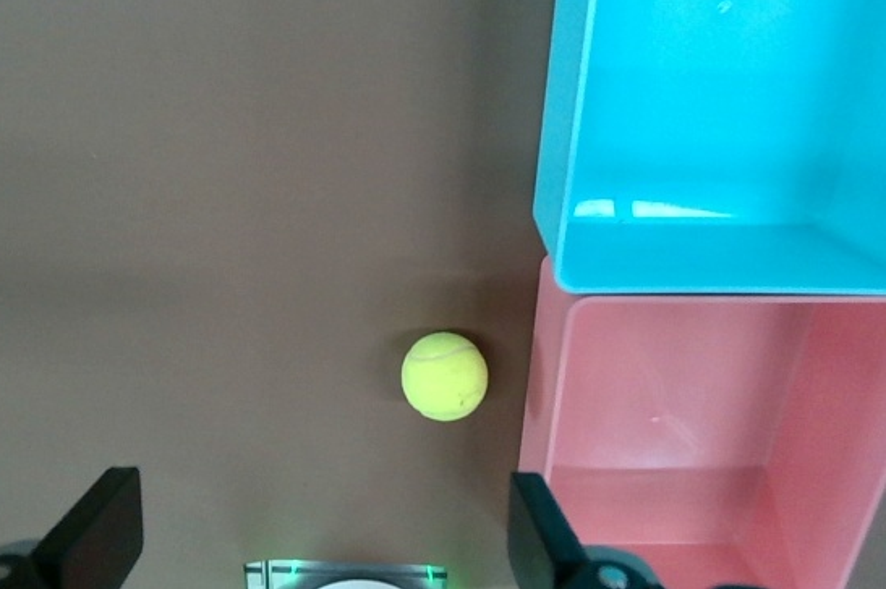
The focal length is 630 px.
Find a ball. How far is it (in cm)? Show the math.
Position in the image: (444, 376)
Edge pixels: (444, 332), (444, 421)
Apparent span = 421 - 332 = 89 px
True span ≈ 6.8 cm
Depth = focal length * true span / apparent span = 630 * 6.8 / 89 = 48.1 cm
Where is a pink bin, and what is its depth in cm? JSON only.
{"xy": [692, 434], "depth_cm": 53.7}
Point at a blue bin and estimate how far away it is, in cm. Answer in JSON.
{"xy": [570, 80], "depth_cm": 34.4}
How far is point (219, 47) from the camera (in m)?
0.426
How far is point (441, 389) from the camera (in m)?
0.467
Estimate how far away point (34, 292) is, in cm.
49.2
